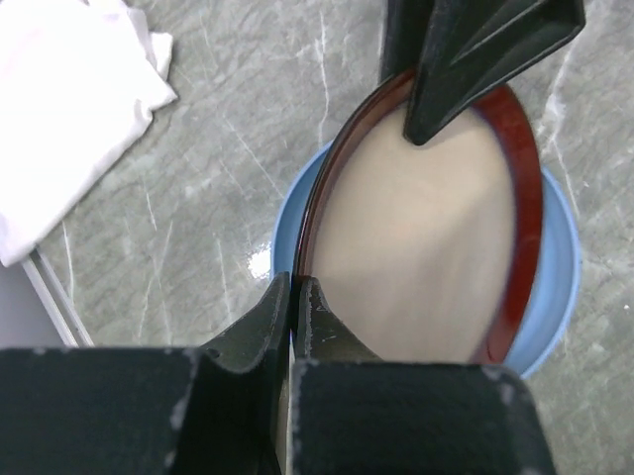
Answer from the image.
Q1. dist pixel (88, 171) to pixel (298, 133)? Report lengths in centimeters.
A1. It's about 16.7 centimeters.

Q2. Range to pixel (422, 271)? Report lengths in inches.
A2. Somewhere near 8.0 inches.

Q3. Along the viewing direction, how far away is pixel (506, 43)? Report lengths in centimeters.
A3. Looks like 16.1 centimeters.

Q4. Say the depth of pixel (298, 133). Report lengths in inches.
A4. I'd say 11.6 inches.

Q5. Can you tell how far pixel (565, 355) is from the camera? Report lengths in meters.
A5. Approximately 0.269 meters.

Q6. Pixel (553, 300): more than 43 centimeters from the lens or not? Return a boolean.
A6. false

